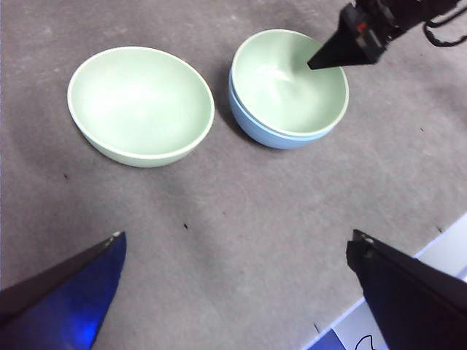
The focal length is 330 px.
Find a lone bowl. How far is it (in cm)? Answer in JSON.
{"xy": [140, 103], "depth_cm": 37.6}
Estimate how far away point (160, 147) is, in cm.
36.1
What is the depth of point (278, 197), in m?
0.381
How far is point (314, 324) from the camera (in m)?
0.324
